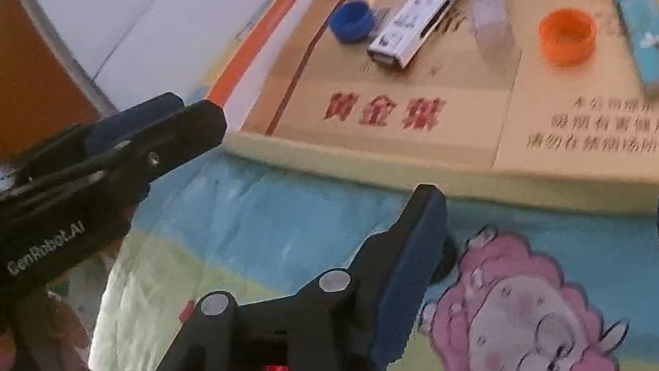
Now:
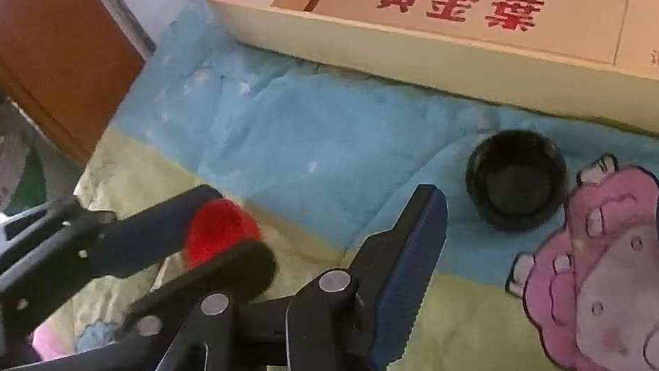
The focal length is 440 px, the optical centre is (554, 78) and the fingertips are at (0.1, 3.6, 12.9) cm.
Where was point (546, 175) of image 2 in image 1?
[440, 244]
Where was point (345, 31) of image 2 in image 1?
[297, 150]
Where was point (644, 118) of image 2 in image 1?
[515, 195]
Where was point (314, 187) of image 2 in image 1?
[288, 266]
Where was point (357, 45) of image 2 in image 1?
[306, 157]
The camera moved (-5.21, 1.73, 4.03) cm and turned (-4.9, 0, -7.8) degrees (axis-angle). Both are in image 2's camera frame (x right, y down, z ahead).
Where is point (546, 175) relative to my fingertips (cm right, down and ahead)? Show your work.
In image 1: (440, 244)
Lens distortion: too large to triangulate
Depth by eye ≈ 12.8 cm
Right of the camera = (x - centre x) * depth / focal length = (546 - 554) * 12.8 / 440 = -0.2 cm
Down from the camera = (y - centre y) * depth / focal length = (175 - 78) * 12.8 / 440 = 2.8 cm
Offset = (right, down, depth) - fingertips = (-0.2, 2.8, 12.8) - (0.1, 3.6, 12.9) = (-0.3, -0.8, -0.1) cm
Between the fingers? yes
